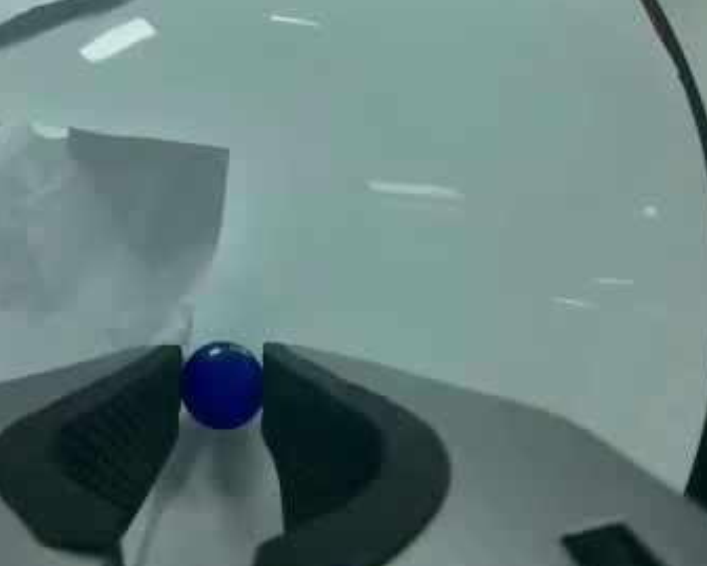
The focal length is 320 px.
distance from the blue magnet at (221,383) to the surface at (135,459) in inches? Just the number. 1.5
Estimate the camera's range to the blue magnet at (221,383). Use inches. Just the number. 4.2
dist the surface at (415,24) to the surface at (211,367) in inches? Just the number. 7.8
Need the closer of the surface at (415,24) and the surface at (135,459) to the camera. surface at (135,459)
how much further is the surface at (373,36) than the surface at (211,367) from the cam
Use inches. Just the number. 1.4
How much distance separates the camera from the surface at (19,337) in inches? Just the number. 3.9
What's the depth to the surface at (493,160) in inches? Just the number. 5.8
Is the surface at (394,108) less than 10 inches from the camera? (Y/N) Y
